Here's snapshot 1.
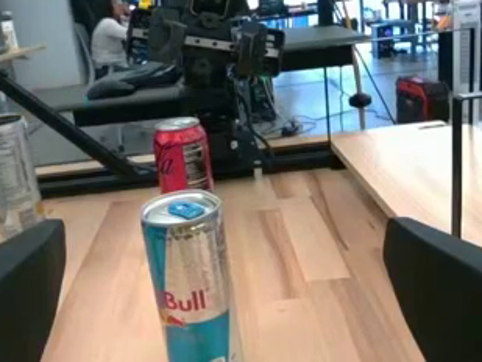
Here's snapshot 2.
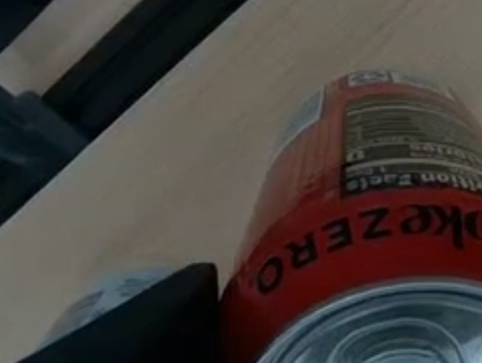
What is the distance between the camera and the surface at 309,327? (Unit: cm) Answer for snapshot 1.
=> 42.3
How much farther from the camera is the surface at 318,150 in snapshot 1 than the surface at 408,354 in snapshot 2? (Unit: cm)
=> 73.2
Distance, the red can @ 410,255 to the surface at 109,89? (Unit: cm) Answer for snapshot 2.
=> 15.9
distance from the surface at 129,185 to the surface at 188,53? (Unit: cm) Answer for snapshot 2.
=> 4.5
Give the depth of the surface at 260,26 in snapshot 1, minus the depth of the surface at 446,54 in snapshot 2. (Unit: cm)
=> 39.8
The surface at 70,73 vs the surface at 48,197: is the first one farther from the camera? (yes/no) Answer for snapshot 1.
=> yes
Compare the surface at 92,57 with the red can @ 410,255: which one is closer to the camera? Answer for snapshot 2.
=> red can @ 410,255
